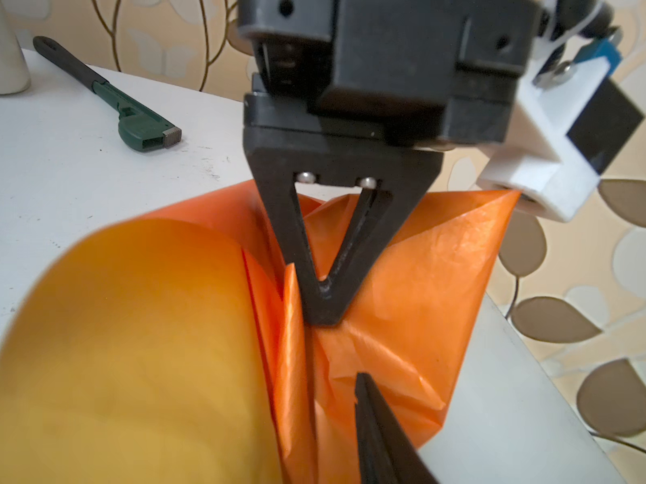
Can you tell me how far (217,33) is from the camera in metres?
0.460

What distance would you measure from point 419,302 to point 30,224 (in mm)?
303

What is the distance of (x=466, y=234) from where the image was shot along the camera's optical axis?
0.362 feet

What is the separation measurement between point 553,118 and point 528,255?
1.443 ft

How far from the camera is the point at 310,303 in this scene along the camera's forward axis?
0.117m

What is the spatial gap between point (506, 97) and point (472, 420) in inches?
13.25

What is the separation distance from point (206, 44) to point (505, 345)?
66.6cm

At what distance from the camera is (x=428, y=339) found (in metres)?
0.118

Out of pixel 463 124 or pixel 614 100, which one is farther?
pixel 614 100

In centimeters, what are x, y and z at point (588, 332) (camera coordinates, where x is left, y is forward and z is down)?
(-37.2, 40.3, 12.0)

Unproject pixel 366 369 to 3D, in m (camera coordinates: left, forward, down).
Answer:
(-0.019, 0.124, 0.053)

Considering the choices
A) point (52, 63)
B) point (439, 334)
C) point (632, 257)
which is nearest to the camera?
point (439, 334)

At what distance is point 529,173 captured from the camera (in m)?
0.105

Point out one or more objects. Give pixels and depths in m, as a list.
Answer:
- pipe wrench (110, 98): 0.325 m

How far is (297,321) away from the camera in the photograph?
0.107 metres

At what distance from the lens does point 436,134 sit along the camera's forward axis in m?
0.067

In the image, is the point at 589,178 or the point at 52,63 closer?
the point at 589,178

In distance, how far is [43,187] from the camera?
23.5 cm
